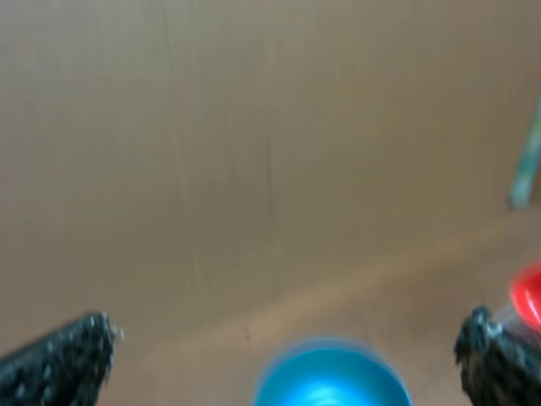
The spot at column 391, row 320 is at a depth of 62.9 cm.
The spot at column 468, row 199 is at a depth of 83.2 cm.
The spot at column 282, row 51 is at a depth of 50.6 cm.
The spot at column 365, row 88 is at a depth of 58.9 cm.
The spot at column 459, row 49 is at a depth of 64.6 cm.
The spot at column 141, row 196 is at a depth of 49.4 cm.
